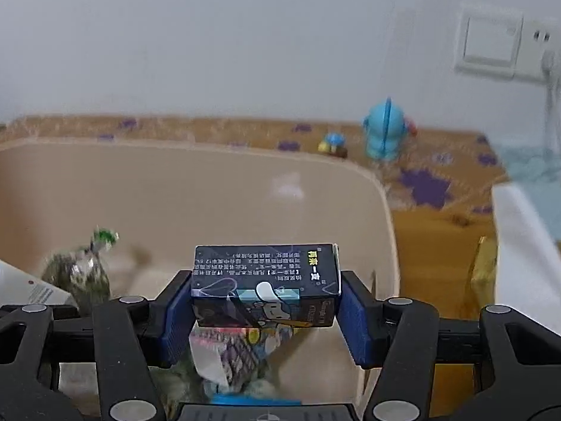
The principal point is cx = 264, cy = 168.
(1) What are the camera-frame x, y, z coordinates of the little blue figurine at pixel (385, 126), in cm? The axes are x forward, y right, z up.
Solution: (48.8, 13.4, 6.0)
